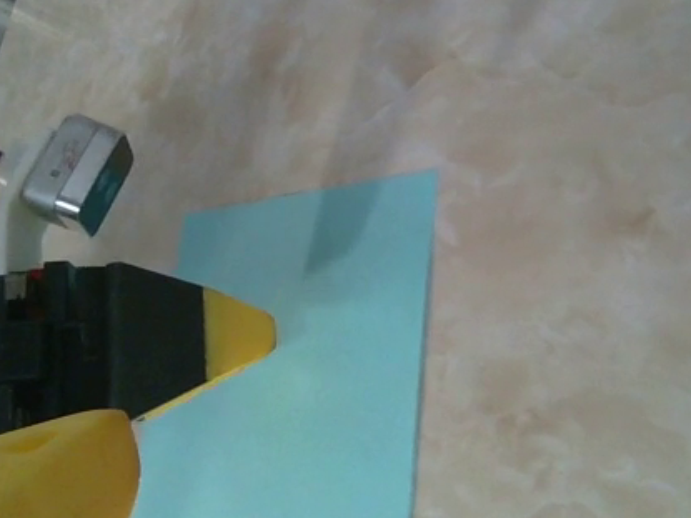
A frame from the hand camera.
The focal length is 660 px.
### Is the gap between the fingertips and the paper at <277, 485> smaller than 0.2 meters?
nope

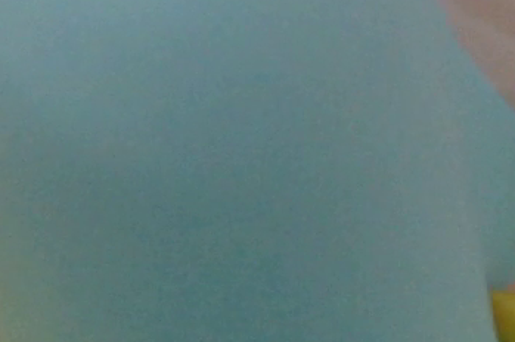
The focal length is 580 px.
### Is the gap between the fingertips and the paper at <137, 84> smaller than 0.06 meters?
yep

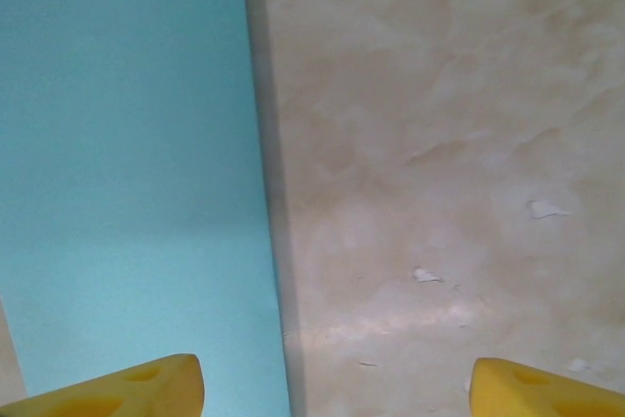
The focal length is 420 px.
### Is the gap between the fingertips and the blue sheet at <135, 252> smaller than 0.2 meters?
yep

